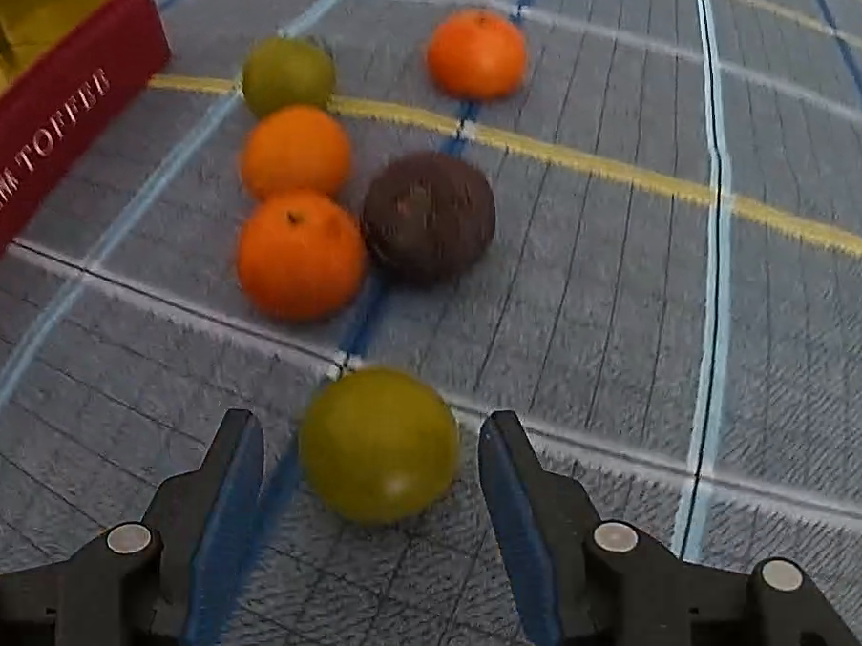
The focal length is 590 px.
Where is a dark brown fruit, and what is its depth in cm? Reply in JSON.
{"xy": [429, 210], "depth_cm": 16.1}
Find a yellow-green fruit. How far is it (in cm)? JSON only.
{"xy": [375, 434], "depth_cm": 11.9}
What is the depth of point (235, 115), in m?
0.239
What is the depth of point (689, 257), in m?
0.175
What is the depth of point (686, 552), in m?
0.120
